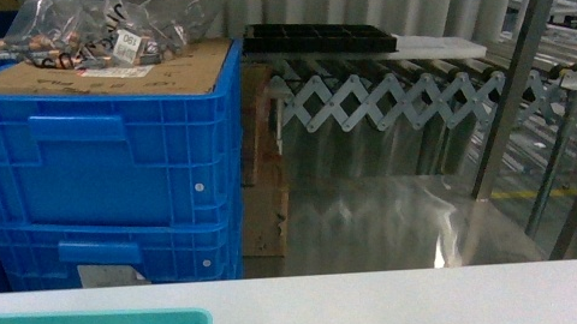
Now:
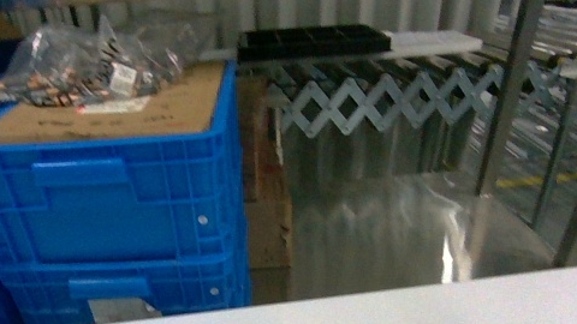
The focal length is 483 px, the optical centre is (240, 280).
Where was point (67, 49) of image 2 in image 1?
[72, 12]
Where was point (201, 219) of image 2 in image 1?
[198, 186]
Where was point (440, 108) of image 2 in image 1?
[441, 111]
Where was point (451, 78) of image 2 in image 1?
[454, 82]
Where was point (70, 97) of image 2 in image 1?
[72, 60]
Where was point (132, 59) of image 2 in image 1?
[137, 27]
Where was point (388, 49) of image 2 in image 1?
[394, 50]
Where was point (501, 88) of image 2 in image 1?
[503, 94]
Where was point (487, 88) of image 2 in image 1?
[489, 93]
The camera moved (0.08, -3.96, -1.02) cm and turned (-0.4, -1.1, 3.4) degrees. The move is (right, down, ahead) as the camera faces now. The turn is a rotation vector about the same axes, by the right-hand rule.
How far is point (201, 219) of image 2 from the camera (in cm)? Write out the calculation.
Same point in image 1: (198, 186)
Lens distortion: small
With the camera's turn undone = (198, 186) rotated by (0.4, 1.1, -3.4) degrees = (202, 185)
Parallax in y = 185 − 219 = -34 px
Pixels from centre = 185 − 280 = -95 px
Depth = (focal length × move down − pixels from centre × move ahead) / parallax = (483 × (-3.96) − (-95) × (-1.02)) / (-34) = (-1912.68 − 96.9) / (-34) = -2009.58 / (-34) = 59.1 cm
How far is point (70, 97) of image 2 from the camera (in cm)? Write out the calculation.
Same point in image 1: (72, 60)
Lens distortion: small
With the camera's turn undone = (72, 60) rotated by (0.4, 1.1, -3.4) degrees = (69, 67)
Parallax in y = 67 − 97 = -30 px
Pixels from centre = 67 − 280 = -213 px
Depth = (focal length × move down − pixels from centre × move ahead) / parallax = (483 × (-3.96) − (-213) × (-1.02)) / (-30) = (-1912.68 − 217.26) / (-30) = -2129.94 / (-30) = 71.0 cm
